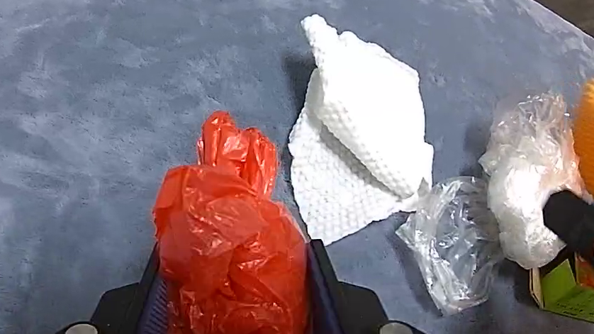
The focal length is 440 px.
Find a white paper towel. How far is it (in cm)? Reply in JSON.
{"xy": [356, 132], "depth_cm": 18.5}
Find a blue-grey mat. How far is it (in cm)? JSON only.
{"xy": [23, 103], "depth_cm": 18.6}
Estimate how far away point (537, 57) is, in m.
0.316
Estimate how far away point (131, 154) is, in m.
0.184
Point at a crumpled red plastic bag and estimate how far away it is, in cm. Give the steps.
Position in the image: (229, 217)
Opposite edges: (160, 271), (307, 254)
Span in the image = √((307 - 160)² + (271 - 254)²) = 148 px
True span ≈ 3.7 cm
Depth = focal length × true span / span in the image = 440 × 3.7 / 148 = 11.0 cm
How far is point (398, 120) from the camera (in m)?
0.196
